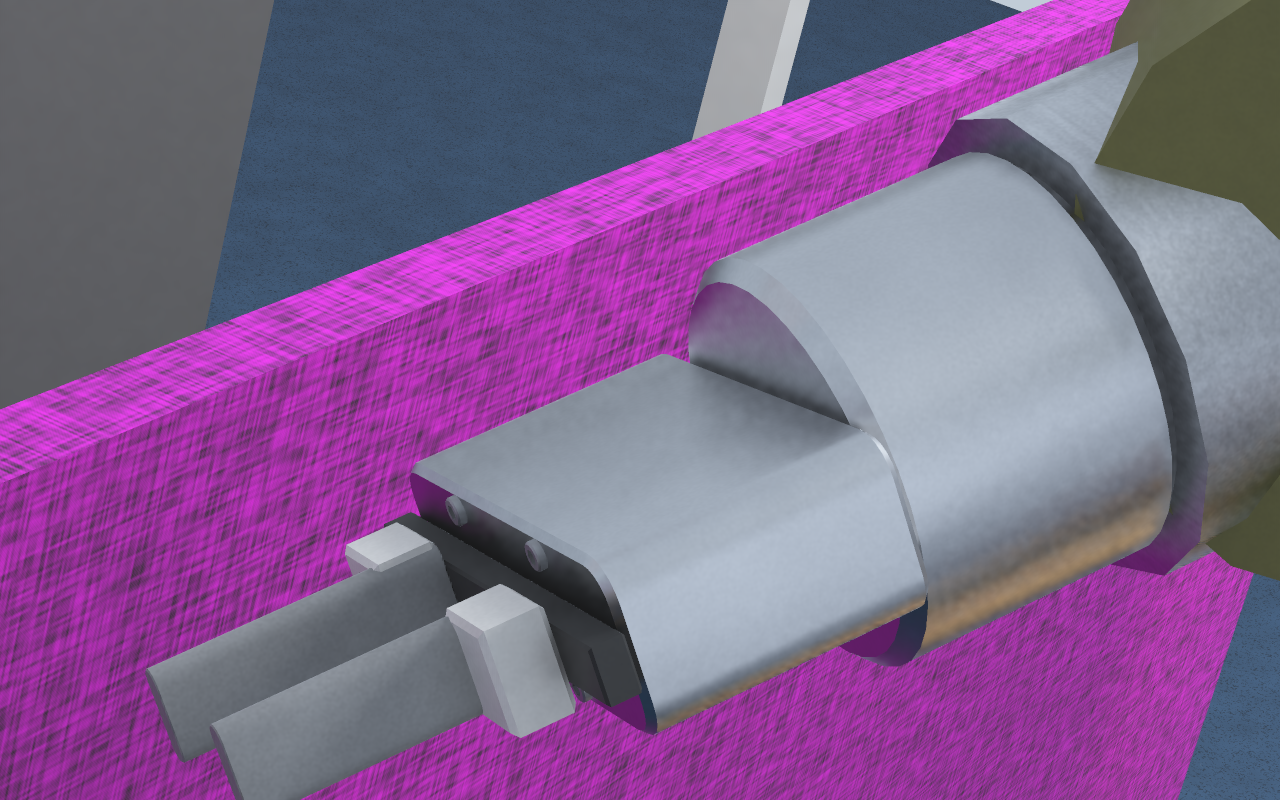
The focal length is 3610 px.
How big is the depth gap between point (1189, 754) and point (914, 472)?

around 1.23 m

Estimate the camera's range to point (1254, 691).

around 3.49 m

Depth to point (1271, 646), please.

around 3.61 m

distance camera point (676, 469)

around 0.55 m

